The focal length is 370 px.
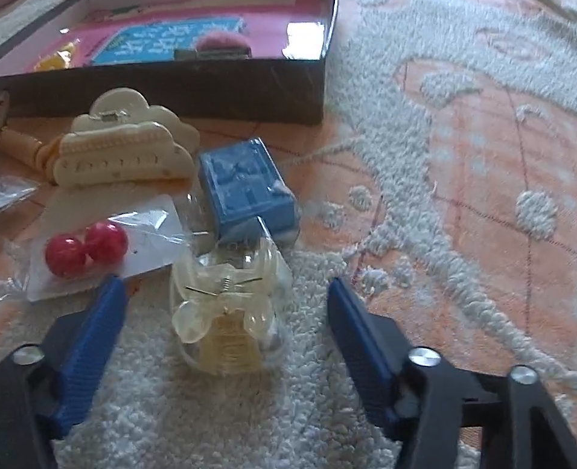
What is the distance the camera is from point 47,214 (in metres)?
0.155

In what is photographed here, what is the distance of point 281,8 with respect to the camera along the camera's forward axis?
0.984 ft

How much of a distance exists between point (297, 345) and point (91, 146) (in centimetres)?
12.6

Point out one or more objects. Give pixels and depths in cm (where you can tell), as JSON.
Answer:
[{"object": "clear bag", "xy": [87, 248]}, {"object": "blue box", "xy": [247, 186], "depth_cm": 13.7}]

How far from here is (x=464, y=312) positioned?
0.124 meters

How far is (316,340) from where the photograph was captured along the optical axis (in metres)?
0.121

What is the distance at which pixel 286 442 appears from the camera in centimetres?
10.0

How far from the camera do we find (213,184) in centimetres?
13.9

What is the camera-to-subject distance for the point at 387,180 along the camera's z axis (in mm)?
166

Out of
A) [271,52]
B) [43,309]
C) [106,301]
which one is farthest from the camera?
[271,52]

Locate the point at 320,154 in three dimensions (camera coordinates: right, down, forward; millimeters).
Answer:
(16, -39, 180)

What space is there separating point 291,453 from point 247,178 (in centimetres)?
9.9

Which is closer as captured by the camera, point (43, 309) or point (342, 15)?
point (43, 309)

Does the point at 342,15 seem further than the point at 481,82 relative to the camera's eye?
Yes

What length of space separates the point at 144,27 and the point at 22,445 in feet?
1.143

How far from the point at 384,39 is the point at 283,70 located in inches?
5.41

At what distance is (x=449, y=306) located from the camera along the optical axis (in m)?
0.126

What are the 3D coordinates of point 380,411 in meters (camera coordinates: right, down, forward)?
(0.022, 0.039, 0.074)
